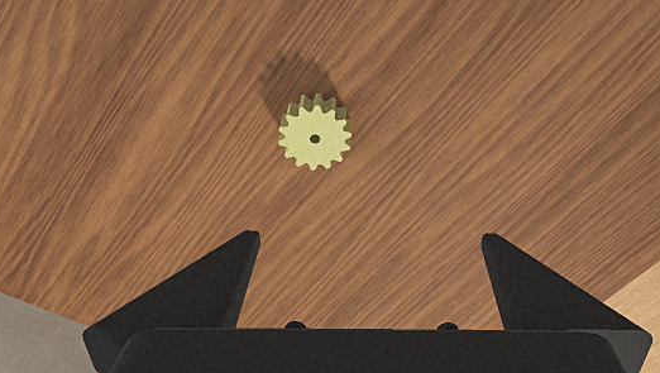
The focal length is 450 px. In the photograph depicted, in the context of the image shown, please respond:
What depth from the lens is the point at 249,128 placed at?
13.71 inches

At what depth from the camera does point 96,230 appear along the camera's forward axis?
40.5 centimetres

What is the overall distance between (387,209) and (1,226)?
31.5 centimetres

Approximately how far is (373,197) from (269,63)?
14.0 centimetres

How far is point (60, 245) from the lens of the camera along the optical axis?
41.5 cm

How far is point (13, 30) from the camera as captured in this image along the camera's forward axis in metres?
0.313

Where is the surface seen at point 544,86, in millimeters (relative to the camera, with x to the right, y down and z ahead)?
(164, -77, 322)

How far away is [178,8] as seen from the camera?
11.81 inches

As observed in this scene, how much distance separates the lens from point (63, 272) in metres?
0.431

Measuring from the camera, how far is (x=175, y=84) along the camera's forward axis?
12.99 inches

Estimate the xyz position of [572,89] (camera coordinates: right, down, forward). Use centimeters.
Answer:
(18.6, -7.5, 32.3)

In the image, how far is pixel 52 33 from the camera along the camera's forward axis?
1.025 ft
